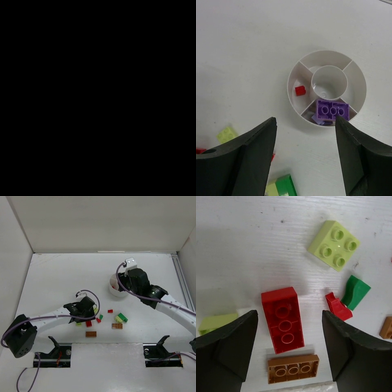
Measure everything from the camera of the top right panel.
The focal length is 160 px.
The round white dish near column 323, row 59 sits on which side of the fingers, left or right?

right

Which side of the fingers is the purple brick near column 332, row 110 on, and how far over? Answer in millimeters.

42 mm to the right

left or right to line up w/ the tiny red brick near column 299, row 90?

left

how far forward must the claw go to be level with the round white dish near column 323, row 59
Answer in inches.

7.4 in

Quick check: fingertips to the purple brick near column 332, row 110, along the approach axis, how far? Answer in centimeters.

8.2 cm

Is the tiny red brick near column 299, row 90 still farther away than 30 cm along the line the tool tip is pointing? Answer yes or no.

no

